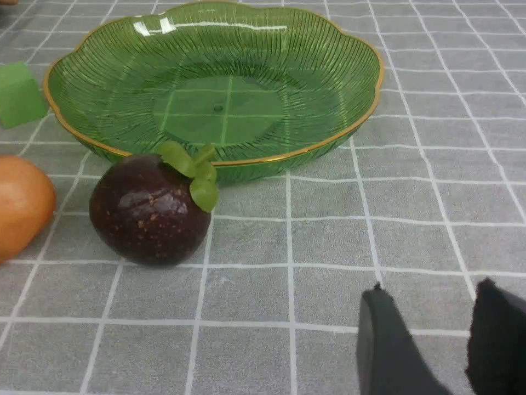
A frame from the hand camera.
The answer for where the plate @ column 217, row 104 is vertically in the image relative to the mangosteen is up.
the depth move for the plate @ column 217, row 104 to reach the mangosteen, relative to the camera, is closer
